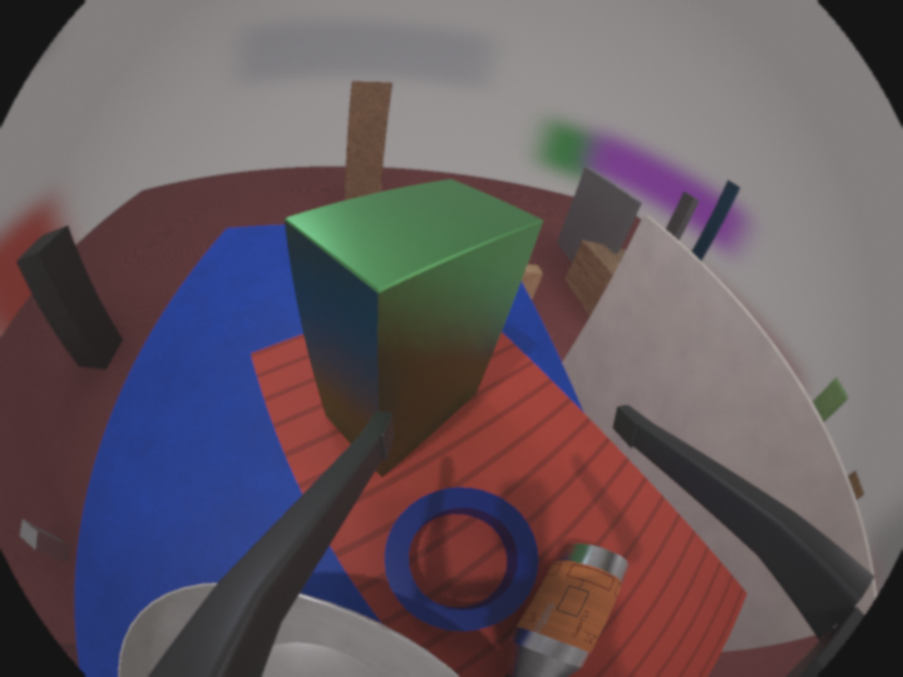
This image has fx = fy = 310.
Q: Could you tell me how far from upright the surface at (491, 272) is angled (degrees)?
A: 0
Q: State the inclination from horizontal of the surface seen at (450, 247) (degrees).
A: 1
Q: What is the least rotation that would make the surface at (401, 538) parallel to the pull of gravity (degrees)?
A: 90
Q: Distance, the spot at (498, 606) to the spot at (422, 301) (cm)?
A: 19.8
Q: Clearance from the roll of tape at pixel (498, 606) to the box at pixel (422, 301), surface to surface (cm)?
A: 3.5
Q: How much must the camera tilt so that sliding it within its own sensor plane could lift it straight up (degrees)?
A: 44
